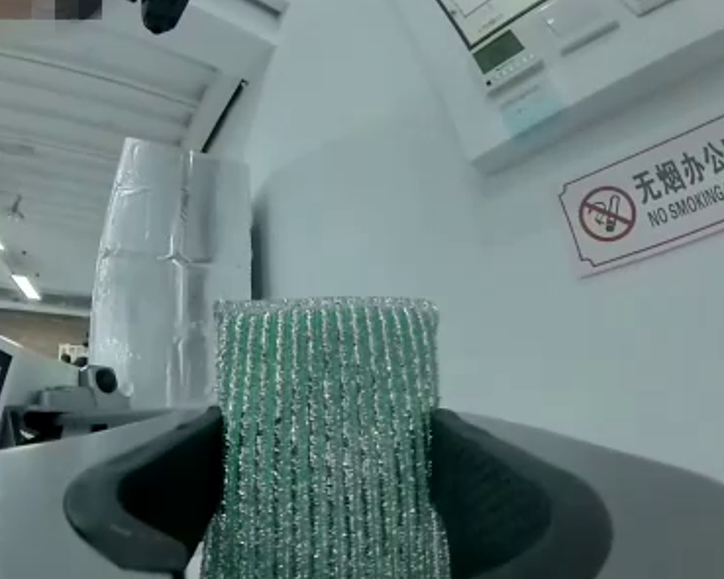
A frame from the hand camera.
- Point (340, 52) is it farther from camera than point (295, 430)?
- Yes.
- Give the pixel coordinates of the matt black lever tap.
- I can't tell, because I don't see any matt black lever tap.
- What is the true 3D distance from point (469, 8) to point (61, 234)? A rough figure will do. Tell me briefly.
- Somewhere around 143 inches.
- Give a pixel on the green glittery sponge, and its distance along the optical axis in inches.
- (322, 430), 3 inches
